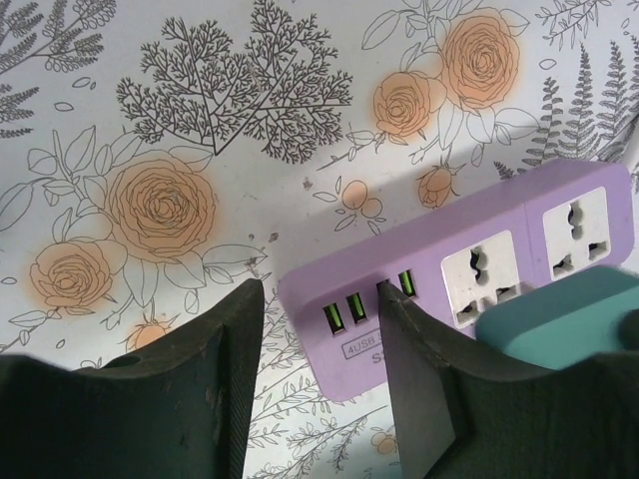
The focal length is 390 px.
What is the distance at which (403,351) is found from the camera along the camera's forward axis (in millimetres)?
97

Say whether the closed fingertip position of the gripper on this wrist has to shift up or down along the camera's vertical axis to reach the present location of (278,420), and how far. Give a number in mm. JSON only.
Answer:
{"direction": "down", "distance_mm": 67}

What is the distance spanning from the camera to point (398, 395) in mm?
104

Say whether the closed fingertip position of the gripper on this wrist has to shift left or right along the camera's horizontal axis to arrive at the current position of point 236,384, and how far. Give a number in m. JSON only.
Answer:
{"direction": "left", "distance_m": 0.022}

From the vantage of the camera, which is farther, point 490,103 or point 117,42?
point 490,103

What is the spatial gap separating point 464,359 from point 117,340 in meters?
0.14

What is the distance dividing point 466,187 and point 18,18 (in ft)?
0.60

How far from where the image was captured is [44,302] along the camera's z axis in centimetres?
14.6

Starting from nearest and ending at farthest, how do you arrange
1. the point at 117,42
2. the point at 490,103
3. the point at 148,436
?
the point at 148,436 < the point at 117,42 < the point at 490,103

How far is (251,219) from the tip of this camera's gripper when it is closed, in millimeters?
40

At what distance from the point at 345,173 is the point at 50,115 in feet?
0.36

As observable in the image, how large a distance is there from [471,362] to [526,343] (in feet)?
0.07

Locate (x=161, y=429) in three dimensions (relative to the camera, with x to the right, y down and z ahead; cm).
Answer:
(-2.4, 2.9, 5.9)

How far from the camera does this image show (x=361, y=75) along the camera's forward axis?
157 mm

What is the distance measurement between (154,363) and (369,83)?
0.439ft

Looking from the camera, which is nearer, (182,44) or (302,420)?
(182,44)

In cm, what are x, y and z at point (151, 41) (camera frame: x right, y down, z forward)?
(-5.7, -6.9, 13.5)

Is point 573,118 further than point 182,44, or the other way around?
point 573,118

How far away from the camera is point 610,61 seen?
0.616 ft

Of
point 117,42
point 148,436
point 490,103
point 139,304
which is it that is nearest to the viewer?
point 148,436

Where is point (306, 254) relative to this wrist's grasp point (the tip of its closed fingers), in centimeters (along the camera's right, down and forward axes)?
(-0.5, -1.2, 2.0)

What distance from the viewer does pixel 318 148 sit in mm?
160

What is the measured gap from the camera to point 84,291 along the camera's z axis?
0.15 meters

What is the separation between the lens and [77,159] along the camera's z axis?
13.7cm

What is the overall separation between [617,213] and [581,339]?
0.386ft

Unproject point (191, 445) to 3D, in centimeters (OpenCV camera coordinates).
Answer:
(-2.3, 3.8, 7.1)

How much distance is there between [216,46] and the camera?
141 mm
